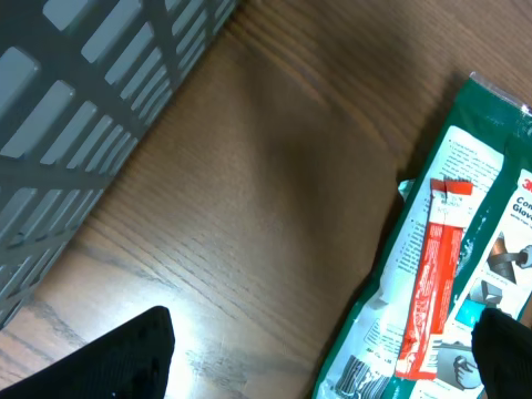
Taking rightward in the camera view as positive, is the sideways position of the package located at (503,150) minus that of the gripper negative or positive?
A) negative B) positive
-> B) positive
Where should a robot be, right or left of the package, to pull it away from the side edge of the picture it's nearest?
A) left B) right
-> A) left
